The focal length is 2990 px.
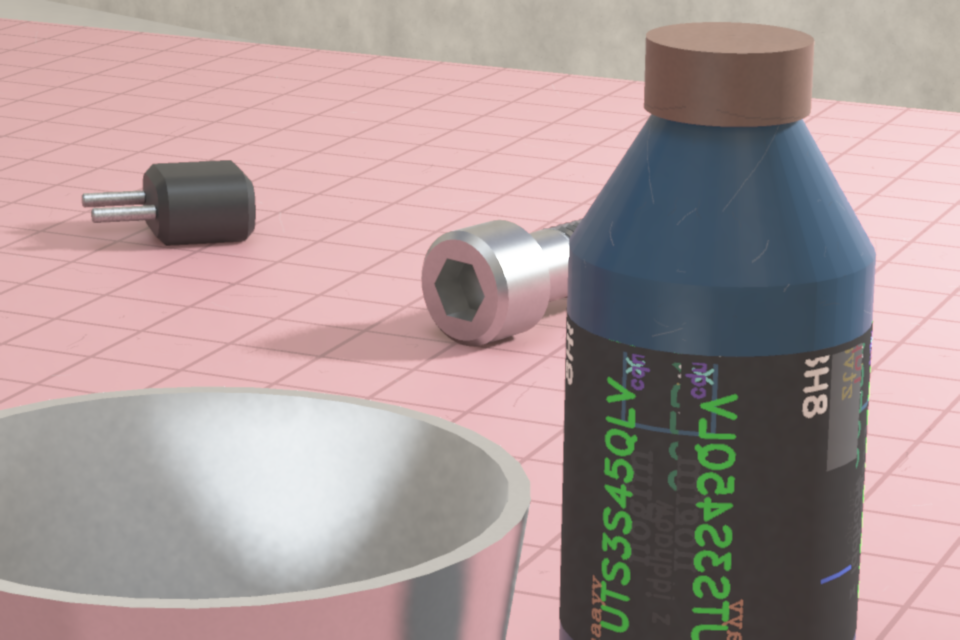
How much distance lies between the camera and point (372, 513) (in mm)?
440

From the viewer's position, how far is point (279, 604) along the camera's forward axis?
36.3 centimetres

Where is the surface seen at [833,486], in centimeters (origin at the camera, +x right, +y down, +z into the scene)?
(6.3, 3.0, 53.5)

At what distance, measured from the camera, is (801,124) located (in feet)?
1.747

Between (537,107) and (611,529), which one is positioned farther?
(537,107)

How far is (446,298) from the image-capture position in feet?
2.588

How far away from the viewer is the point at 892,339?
79.9 cm

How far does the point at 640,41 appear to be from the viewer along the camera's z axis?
3.946 metres

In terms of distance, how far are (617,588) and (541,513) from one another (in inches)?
4.90

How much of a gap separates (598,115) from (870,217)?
0.165 meters

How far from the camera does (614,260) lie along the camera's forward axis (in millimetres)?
526

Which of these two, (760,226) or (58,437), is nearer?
(58,437)

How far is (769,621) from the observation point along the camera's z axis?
53.5 cm

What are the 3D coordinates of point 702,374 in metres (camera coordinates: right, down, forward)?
(0.039, 0.009, 0.521)

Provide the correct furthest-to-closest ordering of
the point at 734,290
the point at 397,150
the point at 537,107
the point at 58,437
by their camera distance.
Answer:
the point at 537,107, the point at 397,150, the point at 734,290, the point at 58,437

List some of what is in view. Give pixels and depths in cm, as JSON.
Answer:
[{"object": "bolt", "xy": [494, 279], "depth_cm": 77.3}, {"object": "charger", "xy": [185, 203], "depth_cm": 87.3}]

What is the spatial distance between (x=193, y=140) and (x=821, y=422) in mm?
520

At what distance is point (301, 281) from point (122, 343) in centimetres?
7.7
